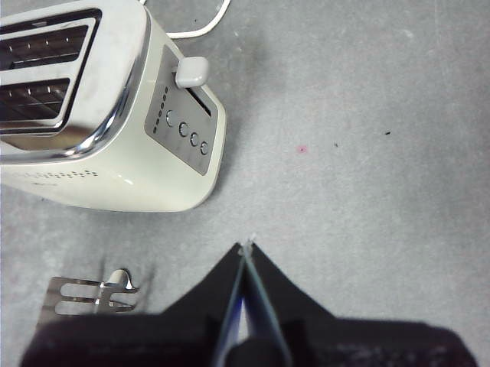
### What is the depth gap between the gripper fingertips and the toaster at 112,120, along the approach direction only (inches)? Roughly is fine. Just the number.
5

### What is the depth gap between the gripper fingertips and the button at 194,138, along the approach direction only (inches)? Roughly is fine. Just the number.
8

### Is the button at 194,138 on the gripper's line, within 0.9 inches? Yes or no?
No.

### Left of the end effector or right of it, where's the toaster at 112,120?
left

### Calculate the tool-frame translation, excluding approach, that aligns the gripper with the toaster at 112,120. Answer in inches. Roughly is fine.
left by 4 and up by 1

